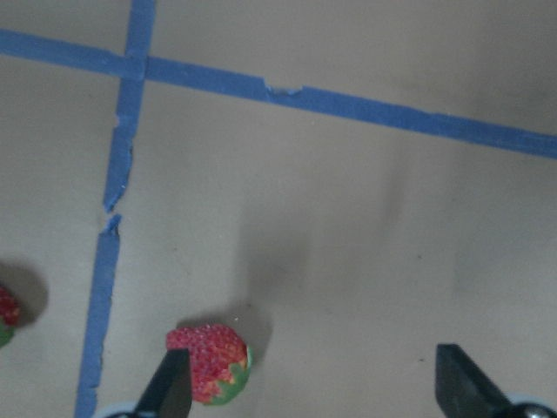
camera-to-point x=502, y=256 distance: 19cm.
range to point x=86, y=213: 18cm.
point-to-point distance point x=454, y=45–point x=502, y=256: 10cm.
